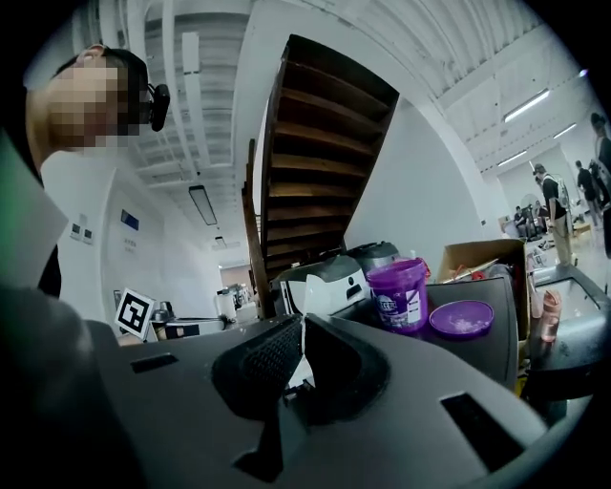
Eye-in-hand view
Input: The surface at (304, 195) and the surface at (235, 201): which is further from the camera?
Output: Farther: the surface at (235, 201)
Input: I'd like the distance from the camera to the surface at (195, 262). (Unit: cm)
Output: 280 cm from the camera.
Input: Give me the direct distance from the surface at (188, 244) to the surface at (347, 258). (Unit: cm)
Output: Looks like 315 cm.
Input: how far away is the surface at (347, 258) from the camera in this shot
(Unit: cm)
Output: About 93 cm from the camera.
Input: i need the depth for the surface at (188, 244)
(Unit: cm)
Output: Close to 254 cm.
Input: closest to cam between the surface at (312, 225) and the surface at (221, 292)?
Output: The surface at (312, 225) is closest.
